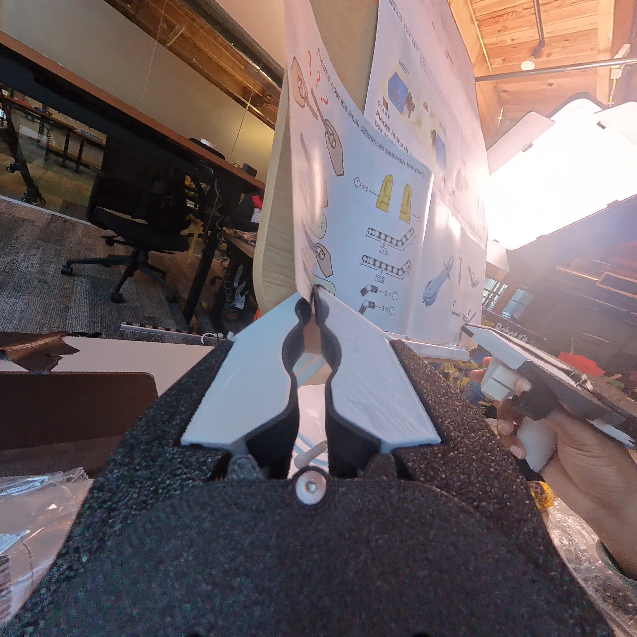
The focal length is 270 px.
Between the spot at pixel x=224, y=129 and the spot at pixel x=501, y=115, the one that comes first in depth is the spot at pixel x=224, y=129.
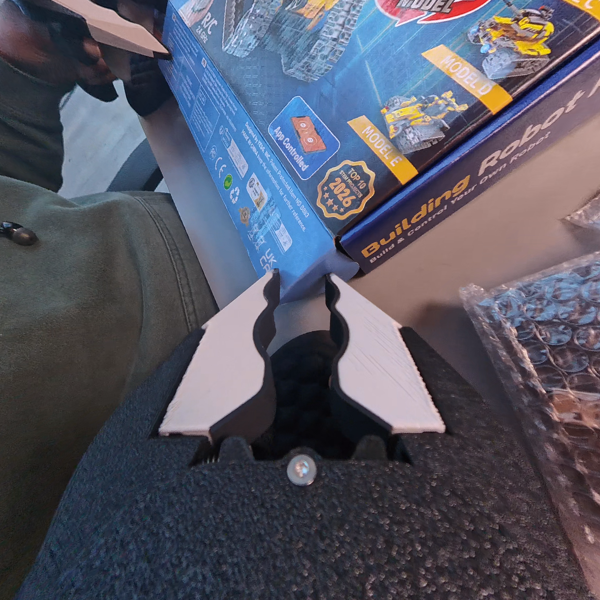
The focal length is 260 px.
Between the spot at pixel x=324, y=322 and the spot at pixel x=533, y=271, the one that comes first in depth is the spot at pixel x=533, y=271.
